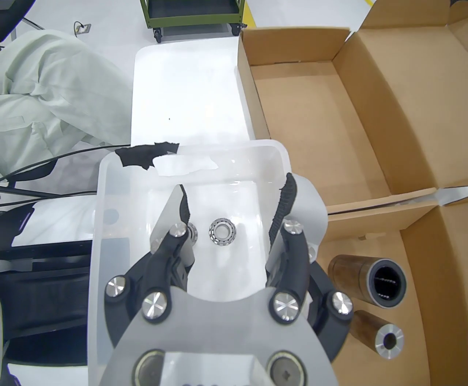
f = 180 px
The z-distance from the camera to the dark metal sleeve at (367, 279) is 17.1 centimetres.
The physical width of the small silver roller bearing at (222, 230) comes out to 3.8 centimetres.
